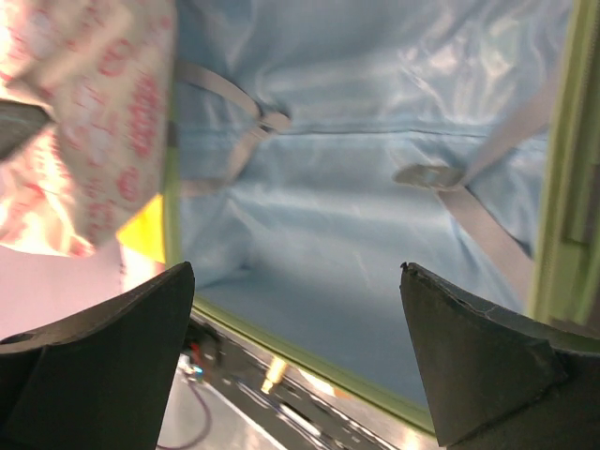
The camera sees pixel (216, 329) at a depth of 64 cm.
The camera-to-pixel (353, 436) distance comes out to 46 cm.
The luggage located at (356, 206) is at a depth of 38 cm.
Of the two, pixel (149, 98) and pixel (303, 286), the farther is pixel (303, 286).
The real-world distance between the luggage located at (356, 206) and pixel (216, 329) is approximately 39 cm.
